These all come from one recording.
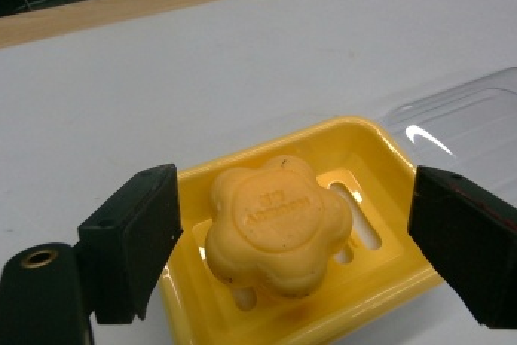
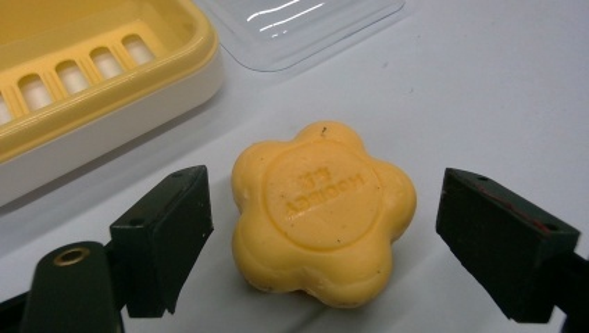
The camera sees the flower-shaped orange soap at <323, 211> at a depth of ninety-one millimetres.
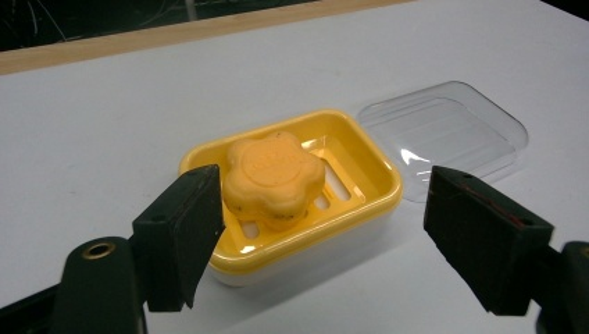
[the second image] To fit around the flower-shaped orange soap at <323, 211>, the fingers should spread fifty-eight millimetres.
